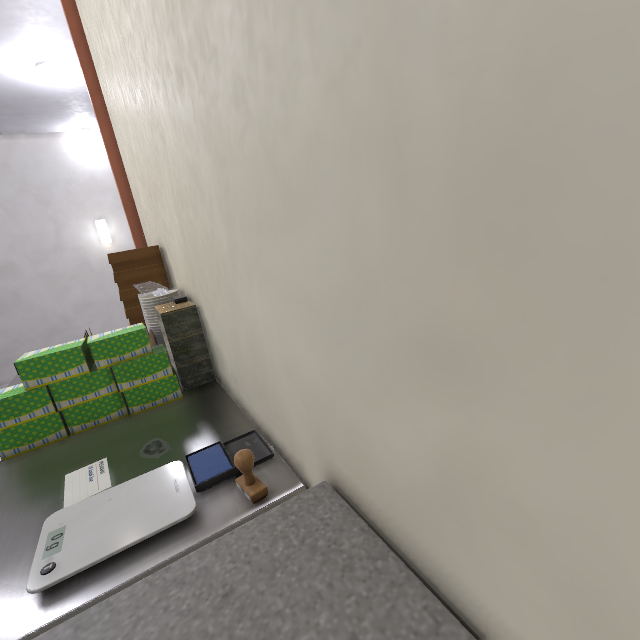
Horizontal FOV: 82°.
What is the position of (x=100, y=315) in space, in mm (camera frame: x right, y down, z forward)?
(-2927, -60, 4870)

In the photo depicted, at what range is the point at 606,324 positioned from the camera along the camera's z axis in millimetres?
150

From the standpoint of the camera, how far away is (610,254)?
142 millimetres

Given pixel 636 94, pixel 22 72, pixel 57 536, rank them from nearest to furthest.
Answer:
pixel 636 94
pixel 57 536
pixel 22 72

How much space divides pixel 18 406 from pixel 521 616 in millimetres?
1037

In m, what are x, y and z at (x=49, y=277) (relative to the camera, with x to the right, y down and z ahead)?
(-3.369, -0.529, 4.549)

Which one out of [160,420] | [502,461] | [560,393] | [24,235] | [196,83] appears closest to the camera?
[560,393]

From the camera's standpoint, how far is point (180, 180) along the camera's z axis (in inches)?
31.10

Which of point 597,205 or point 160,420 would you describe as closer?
point 597,205

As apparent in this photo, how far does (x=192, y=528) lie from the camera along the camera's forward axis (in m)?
0.542

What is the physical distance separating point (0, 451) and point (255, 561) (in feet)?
2.689

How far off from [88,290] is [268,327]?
5165 millimetres

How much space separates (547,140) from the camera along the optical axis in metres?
0.150

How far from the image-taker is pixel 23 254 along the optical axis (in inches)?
173.07

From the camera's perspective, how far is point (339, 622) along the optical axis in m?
0.312

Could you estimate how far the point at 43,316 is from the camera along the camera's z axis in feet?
15.009

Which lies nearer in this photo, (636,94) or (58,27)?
(636,94)

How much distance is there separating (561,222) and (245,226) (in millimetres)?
415

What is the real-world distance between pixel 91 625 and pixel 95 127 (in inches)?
217.00

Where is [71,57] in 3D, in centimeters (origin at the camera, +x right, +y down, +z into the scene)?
(-197.3, -208.5, 290.0)

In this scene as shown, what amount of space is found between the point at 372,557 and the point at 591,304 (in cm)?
33.0

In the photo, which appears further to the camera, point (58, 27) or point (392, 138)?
point (58, 27)

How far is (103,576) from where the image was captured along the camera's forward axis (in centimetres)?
48.8
